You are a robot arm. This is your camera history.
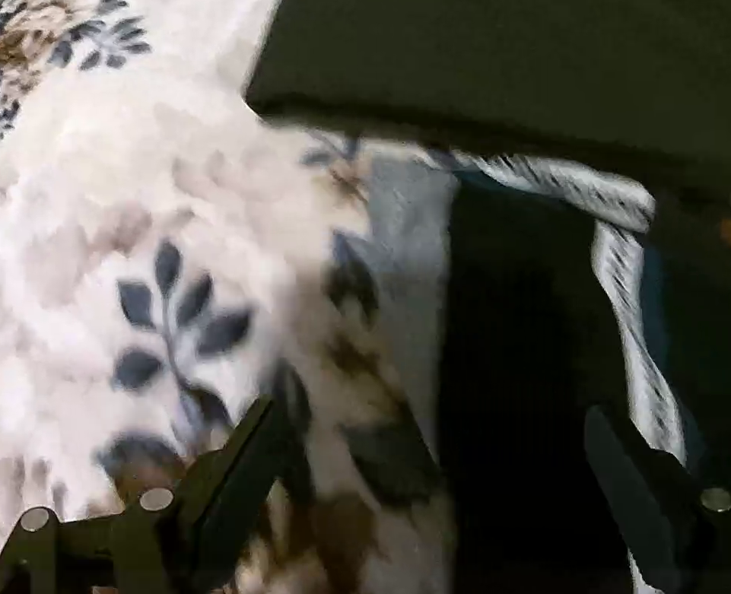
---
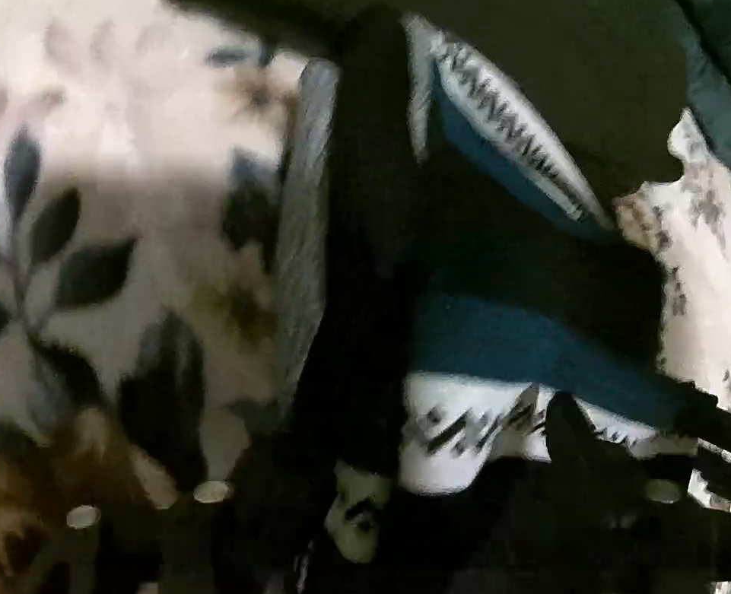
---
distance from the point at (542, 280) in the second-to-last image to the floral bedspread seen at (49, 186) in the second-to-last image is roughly 0.272 metres
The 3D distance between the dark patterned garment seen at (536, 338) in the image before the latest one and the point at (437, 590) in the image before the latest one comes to 0.124 metres.
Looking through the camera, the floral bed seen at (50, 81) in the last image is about 0.116 metres away.
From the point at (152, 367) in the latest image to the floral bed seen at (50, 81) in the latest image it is 0.099 metres.
